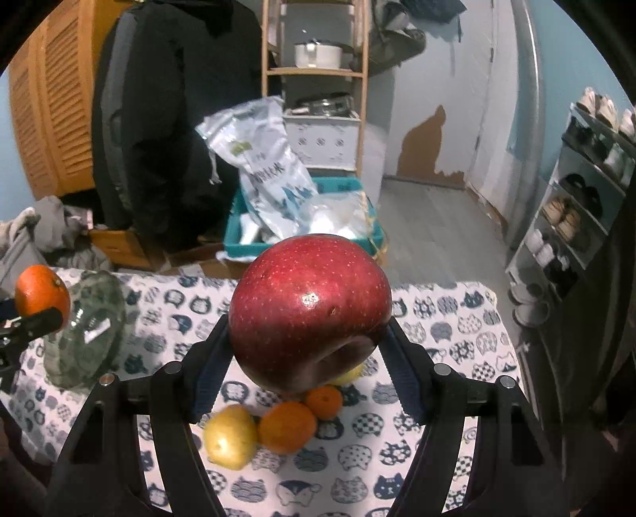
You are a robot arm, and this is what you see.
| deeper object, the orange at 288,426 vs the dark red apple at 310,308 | orange |
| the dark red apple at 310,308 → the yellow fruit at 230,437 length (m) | 0.214 |
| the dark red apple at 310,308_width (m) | 0.069 |
